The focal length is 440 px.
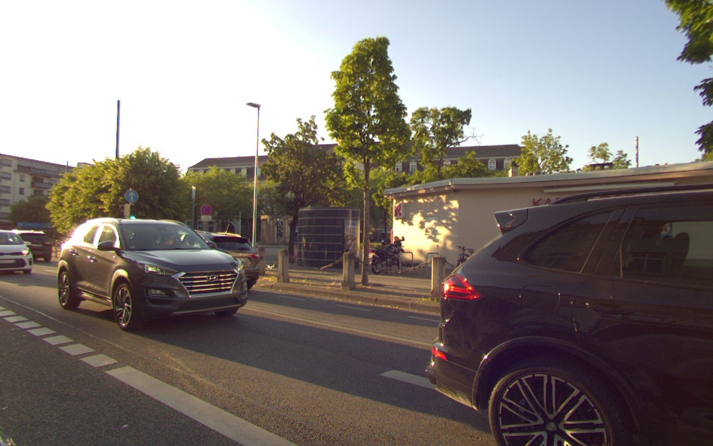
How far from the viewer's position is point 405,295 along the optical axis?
11.3m

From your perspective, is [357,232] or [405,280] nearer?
[405,280]

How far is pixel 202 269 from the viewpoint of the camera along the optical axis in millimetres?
6427

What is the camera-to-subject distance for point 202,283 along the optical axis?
6.57 m

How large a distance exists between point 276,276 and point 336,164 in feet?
30.8

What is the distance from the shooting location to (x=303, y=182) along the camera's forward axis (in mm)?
23171

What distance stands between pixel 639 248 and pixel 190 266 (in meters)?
5.64

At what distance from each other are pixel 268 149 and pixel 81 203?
19.1 metres

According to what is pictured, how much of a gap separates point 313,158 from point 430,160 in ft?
30.4

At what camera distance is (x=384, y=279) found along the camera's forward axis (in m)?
15.4

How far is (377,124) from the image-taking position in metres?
12.3

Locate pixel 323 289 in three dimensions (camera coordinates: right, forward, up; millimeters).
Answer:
(-927, 12368, -1816)

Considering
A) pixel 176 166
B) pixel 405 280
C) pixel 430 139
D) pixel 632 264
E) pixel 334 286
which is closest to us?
pixel 632 264

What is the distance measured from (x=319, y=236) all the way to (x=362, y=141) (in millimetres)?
6903

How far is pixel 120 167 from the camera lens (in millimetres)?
29333

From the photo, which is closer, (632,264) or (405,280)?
(632,264)

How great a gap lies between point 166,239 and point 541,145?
33.1m

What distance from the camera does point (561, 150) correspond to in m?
35.5

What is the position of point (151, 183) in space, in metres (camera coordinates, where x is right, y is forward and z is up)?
(-13.78, 29.54, 2.60)

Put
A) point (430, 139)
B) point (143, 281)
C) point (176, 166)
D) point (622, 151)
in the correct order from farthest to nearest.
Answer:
point (622, 151) > point (176, 166) > point (430, 139) > point (143, 281)

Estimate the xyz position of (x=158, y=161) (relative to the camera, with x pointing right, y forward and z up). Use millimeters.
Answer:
(-14229, 31570, 4299)

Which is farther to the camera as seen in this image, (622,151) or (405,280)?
(622,151)

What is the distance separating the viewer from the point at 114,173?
30359 mm
